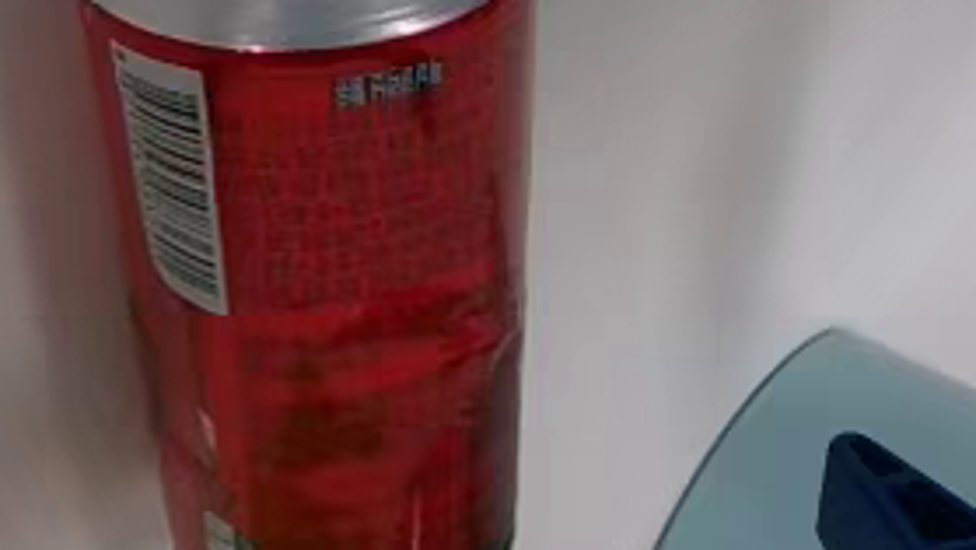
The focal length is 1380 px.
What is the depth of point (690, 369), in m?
0.362
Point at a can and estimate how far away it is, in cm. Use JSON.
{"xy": [316, 103], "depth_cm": 13.7}
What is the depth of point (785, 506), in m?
0.381
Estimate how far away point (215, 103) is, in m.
0.138
